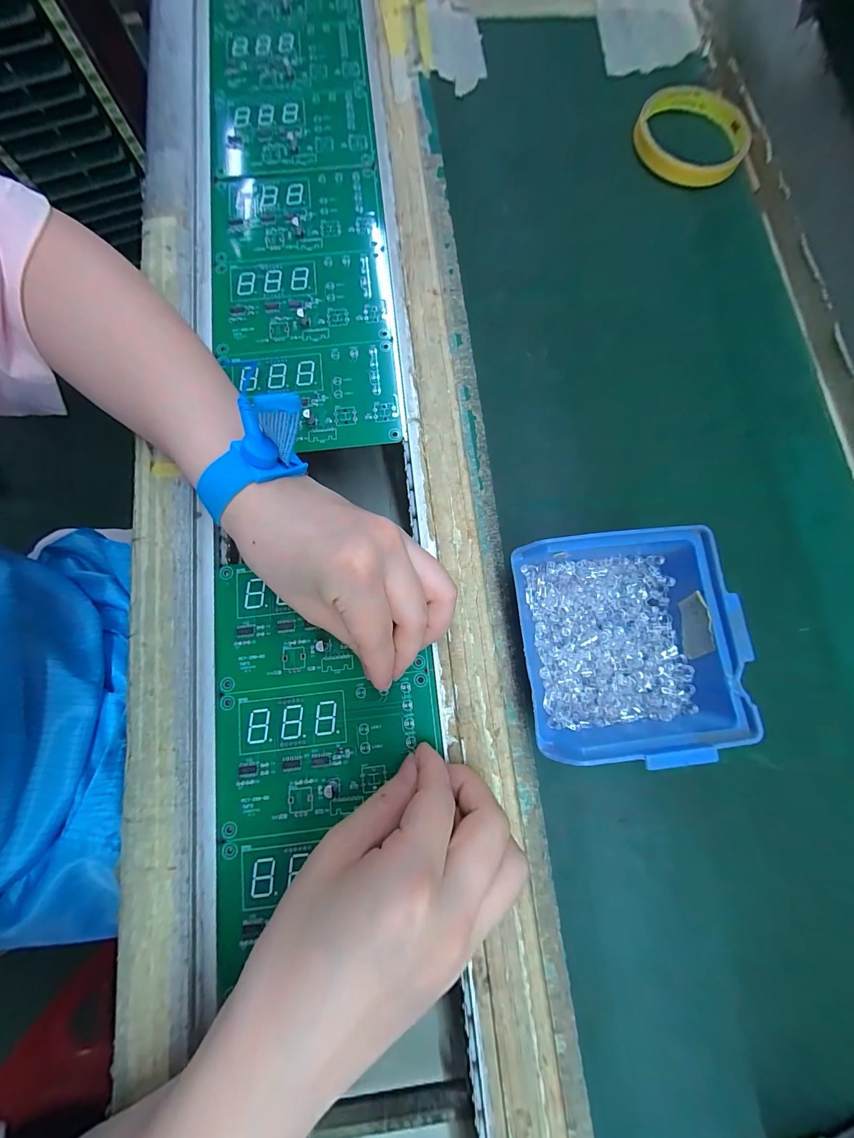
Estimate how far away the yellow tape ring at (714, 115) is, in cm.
28.6
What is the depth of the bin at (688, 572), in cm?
19.4
